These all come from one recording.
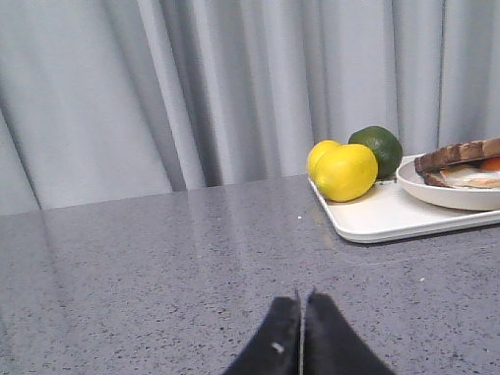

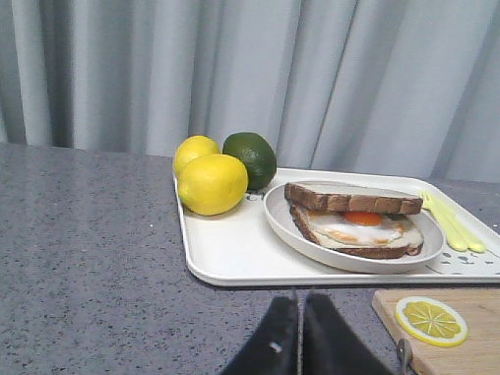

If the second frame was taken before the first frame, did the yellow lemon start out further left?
yes

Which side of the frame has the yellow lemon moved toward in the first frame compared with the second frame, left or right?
right

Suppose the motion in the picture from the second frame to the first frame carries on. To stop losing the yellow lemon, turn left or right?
right

